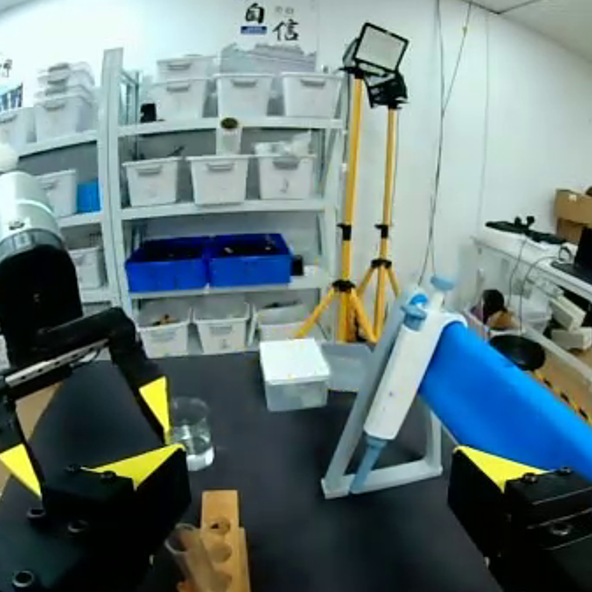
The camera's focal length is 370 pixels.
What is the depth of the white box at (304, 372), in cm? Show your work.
Real span ≈ 11.2 cm
Edge pixels: (261, 377), (331, 370)
Span in the image = √((331 − 261)² + (377 − 370)²) = 70 px
Distance = focal length × real span / span in the image = 370 × 11.2 / 70 = 59.2 cm
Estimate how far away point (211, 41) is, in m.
1.717
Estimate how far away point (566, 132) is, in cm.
245.5
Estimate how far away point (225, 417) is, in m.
0.578
